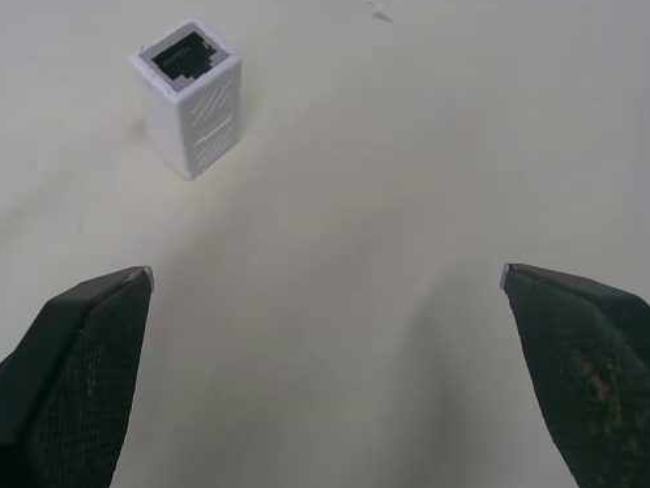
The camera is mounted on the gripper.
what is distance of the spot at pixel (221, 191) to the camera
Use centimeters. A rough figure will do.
The spot at pixel (221, 191) sits about 15cm away.
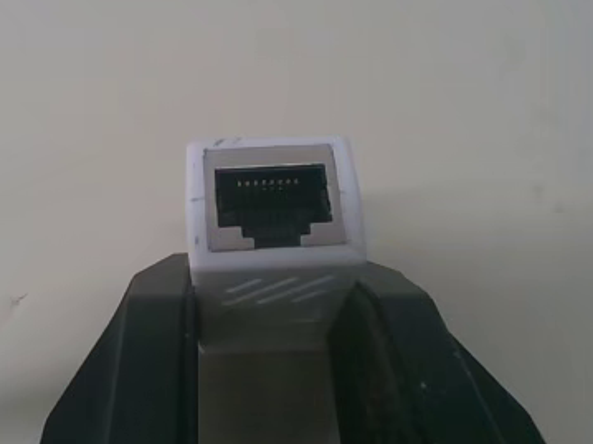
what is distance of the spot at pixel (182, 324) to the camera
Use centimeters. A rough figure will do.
The spot at pixel (182, 324) sits about 7cm away.
